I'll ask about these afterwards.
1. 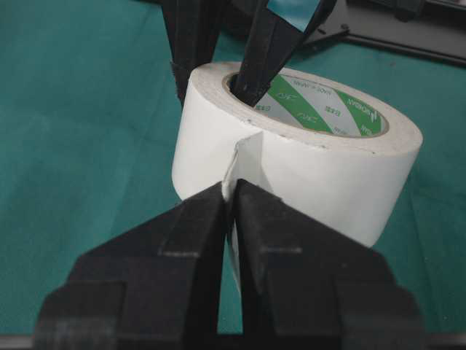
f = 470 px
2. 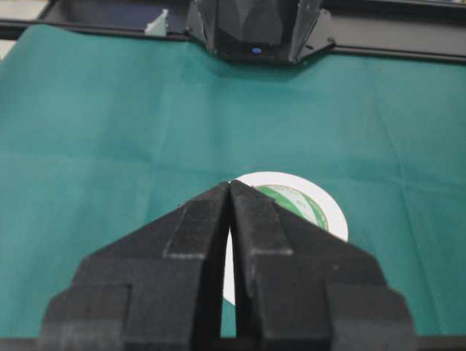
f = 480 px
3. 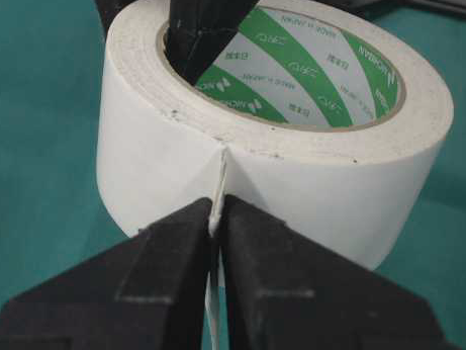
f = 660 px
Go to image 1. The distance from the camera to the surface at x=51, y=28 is 49.6cm.
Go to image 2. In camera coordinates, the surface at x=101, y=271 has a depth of 7.7cm.
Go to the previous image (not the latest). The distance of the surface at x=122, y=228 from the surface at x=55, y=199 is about 7.0cm.
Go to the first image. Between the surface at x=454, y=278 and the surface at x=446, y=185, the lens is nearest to the surface at x=454, y=278.
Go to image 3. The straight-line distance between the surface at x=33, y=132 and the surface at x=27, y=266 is 9.8cm.
